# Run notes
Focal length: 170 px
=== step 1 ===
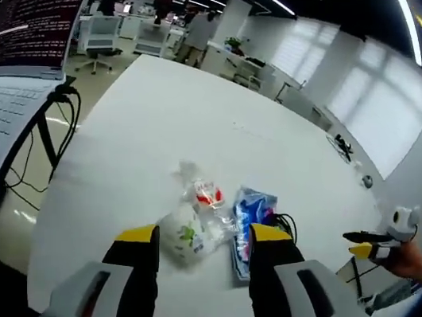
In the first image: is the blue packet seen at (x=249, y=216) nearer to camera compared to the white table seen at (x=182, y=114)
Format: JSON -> {"result": true}
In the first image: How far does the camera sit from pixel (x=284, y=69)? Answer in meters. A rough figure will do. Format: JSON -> {"result_m": 3.55}
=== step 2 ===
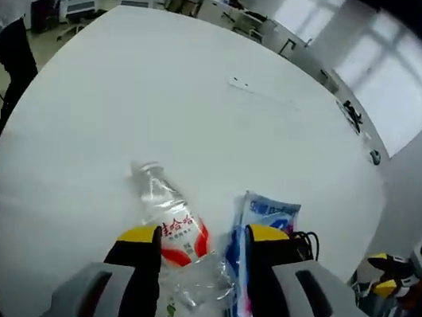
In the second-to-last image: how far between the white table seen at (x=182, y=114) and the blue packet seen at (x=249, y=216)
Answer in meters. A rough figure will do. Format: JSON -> {"result_m": 0.37}
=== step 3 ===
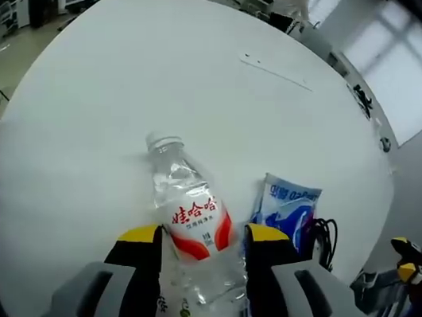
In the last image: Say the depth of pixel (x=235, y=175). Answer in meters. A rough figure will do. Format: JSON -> {"result_m": 0.21}
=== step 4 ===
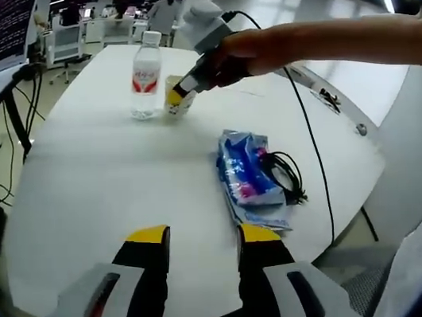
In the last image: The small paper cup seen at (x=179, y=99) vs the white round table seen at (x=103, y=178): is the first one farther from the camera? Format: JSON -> {"result": true}
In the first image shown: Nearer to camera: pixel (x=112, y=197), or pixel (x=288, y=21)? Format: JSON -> {"result": "pixel (x=112, y=197)"}
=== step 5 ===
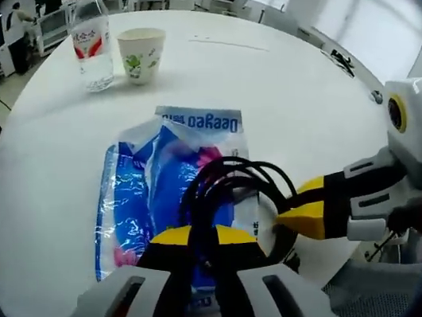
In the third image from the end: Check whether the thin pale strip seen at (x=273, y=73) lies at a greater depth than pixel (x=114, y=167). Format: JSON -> {"result": true}
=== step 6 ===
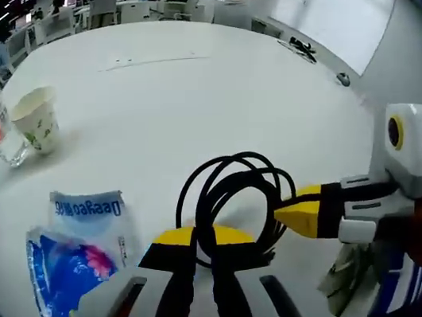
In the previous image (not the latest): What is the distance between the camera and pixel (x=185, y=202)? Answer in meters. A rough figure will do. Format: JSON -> {"result_m": 0.13}
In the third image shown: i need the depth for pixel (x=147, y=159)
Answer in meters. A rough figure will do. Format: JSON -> {"result_m": 0.17}
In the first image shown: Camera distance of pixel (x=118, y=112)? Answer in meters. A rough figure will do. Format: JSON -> {"result_m": 0.40}
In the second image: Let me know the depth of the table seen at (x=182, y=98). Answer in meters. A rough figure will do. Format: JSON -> {"result_m": 0.29}
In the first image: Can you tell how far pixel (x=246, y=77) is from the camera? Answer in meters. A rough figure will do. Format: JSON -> {"result_m": 3.18}
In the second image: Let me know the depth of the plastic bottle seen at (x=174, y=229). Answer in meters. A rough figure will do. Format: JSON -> {"result_m": 0.13}
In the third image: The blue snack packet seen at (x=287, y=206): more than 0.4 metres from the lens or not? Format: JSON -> {"result": false}
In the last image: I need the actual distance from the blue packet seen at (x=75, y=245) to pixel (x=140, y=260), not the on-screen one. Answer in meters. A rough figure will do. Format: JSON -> {"result_m": 0.07}
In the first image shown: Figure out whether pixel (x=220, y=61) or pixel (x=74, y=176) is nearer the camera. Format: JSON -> {"result": "pixel (x=74, y=176)"}
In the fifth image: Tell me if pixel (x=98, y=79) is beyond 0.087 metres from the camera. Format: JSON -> {"result": true}
